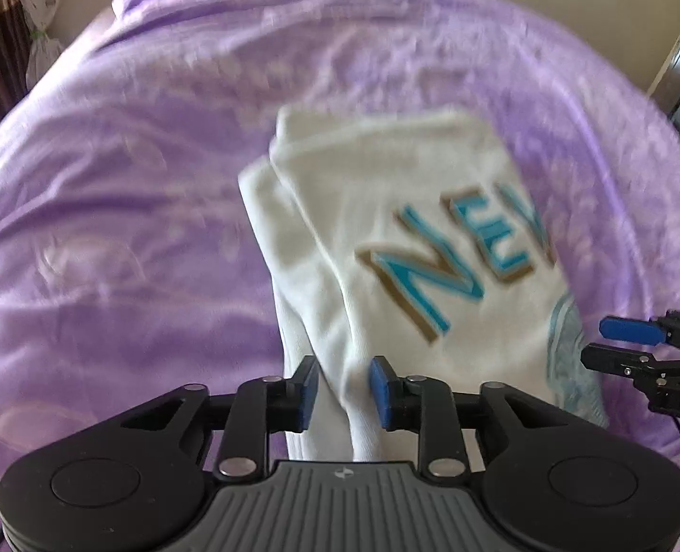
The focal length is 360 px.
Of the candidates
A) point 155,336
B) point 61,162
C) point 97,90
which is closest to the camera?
point 155,336

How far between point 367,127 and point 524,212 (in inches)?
5.97

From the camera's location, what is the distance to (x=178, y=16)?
1.219 feet

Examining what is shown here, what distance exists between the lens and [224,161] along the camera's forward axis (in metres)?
0.28

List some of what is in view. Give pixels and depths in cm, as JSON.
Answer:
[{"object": "purple bedspread", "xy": [118, 227], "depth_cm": 20.8}, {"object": "white T-shirt", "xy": [403, 209], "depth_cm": 24.0}]

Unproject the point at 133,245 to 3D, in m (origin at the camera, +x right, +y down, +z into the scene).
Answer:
(-0.137, -0.021, 0.207)

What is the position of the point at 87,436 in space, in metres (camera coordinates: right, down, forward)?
(-0.056, 0.035, 0.058)

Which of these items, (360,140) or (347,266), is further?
(360,140)

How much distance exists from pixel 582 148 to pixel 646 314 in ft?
0.86

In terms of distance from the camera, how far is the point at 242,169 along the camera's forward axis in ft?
0.90

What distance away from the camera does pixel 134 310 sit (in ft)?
0.60

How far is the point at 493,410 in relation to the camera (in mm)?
80

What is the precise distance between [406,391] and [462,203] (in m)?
0.19

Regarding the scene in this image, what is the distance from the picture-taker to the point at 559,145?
392 millimetres

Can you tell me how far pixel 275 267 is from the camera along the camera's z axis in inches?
7.85

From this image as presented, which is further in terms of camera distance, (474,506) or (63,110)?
(63,110)

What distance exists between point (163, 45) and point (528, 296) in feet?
1.45

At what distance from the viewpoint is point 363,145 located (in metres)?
0.26
